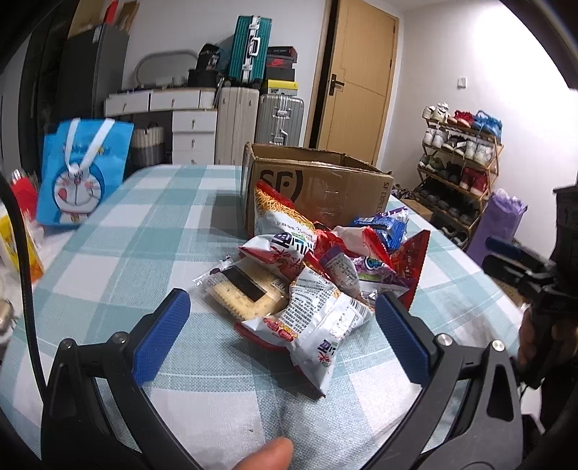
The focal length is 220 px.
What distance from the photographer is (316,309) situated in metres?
0.177

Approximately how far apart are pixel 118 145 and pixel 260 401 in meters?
0.663

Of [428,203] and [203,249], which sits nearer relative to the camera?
[203,249]

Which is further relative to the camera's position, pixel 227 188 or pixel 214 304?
pixel 227 188

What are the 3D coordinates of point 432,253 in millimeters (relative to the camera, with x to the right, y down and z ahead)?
(326, 55, 406)

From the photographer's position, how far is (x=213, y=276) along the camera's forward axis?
0.773ft

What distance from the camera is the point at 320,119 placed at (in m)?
2.477

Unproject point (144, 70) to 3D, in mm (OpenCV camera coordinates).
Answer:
(-1538, -1752, 1637)

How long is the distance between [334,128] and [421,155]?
1.125 metres

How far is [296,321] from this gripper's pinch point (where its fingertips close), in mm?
55

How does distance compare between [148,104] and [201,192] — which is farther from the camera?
[148,104]

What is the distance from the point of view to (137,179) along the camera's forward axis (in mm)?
536

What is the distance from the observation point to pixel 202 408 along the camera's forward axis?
0.427ft

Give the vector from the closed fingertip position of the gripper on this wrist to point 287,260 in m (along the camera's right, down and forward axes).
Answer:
(0.005, 0.000, 0.104)

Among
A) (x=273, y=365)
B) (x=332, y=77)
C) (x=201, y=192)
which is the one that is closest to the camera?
(x=273, y=365)

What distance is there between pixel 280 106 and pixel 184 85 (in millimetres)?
1014

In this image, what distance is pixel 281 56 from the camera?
5.660ft

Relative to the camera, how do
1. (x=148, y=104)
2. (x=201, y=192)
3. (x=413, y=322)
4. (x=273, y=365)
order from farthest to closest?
(x=148, y=104) → (x=201, y=192) → (x=273, y=365) → (x=413, y=322)

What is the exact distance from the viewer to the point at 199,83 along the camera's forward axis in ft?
5.358

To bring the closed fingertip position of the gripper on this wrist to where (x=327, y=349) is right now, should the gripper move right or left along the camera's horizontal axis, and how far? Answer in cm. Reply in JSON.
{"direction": "right", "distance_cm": 3.6}

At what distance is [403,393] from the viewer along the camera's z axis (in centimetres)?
15.4

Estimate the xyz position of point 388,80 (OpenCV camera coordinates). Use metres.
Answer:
(1.457, -2.031, 2.310)

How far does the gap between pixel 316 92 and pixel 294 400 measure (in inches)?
111.40

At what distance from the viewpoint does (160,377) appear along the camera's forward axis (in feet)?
0.473

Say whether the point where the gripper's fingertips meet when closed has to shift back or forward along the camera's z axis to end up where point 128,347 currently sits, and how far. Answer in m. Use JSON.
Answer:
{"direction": "back", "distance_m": 0.076}

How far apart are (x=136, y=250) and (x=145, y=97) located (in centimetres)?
201.0

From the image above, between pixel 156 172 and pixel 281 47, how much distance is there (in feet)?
6.571
